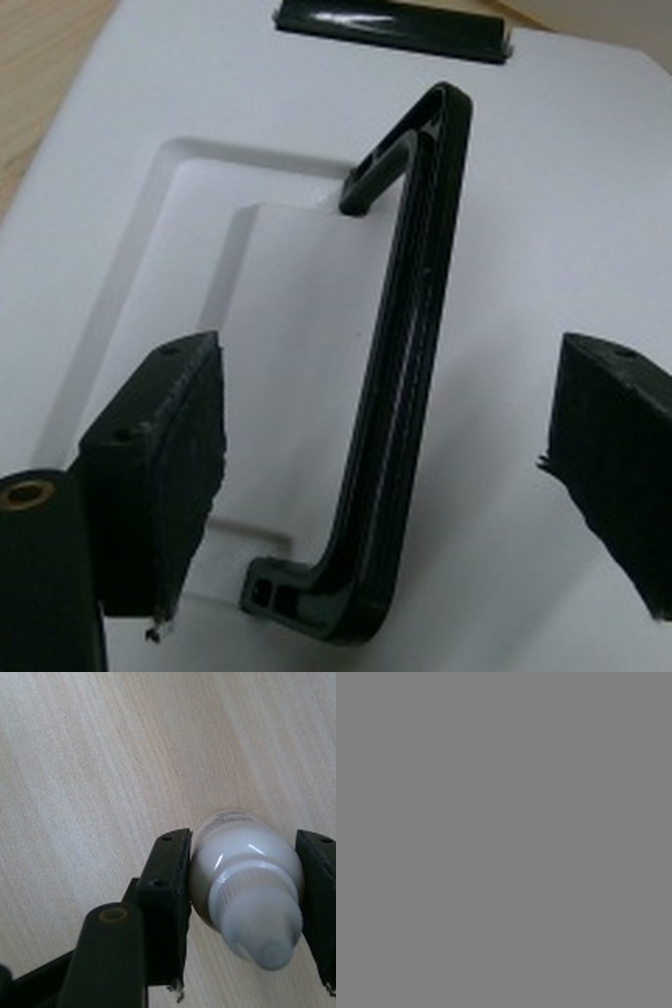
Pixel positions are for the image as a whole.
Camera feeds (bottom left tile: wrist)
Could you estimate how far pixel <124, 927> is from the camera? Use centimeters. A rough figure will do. 7
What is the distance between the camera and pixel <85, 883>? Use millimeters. 149
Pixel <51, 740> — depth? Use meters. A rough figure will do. 0.14
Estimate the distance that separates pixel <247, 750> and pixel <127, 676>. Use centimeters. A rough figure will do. 5
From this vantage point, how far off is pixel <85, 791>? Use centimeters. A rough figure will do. 14
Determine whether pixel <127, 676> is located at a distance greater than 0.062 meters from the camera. yes
